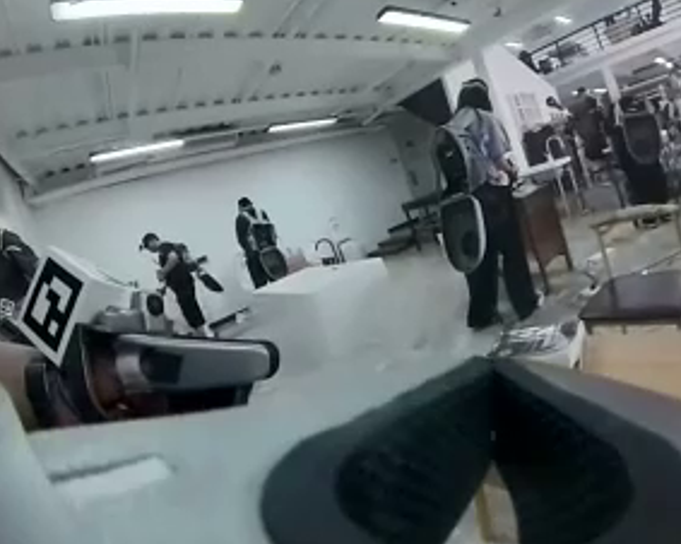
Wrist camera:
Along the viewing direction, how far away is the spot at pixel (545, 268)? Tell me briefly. Somewhere near 2.38 meters.
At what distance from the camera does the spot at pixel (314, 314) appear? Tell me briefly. 3.08 meters, roughly.
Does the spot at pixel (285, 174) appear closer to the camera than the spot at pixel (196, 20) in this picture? no
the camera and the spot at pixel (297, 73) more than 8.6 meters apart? no
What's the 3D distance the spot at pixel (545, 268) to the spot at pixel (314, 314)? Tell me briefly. Around 1.82 meters.
